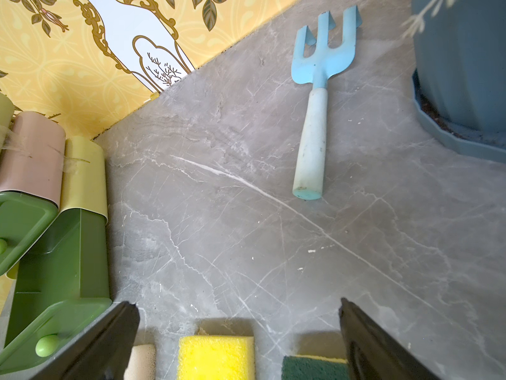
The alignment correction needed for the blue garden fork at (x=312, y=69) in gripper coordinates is 8 centimeters right and 9 centimeters up.
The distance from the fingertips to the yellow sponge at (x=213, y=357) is 12 centimeters.
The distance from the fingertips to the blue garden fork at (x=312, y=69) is 23 centimeters.
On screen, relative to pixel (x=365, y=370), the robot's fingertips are higher.
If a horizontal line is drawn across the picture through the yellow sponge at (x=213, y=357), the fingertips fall above it.
